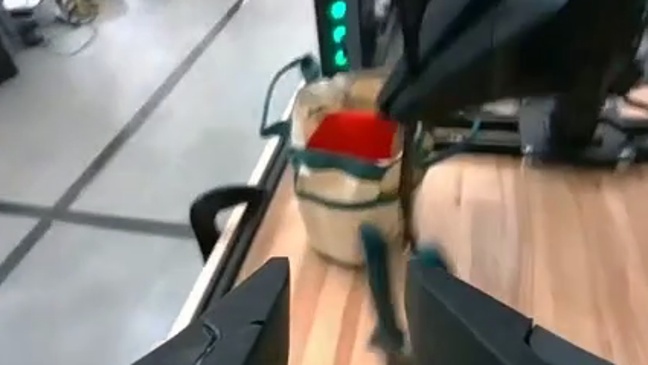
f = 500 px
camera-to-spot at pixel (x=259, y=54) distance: 3.013 m
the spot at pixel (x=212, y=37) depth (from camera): 3.305 m
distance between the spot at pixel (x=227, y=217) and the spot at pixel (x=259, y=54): 2.506 m
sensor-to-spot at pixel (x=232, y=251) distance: 0.554 m
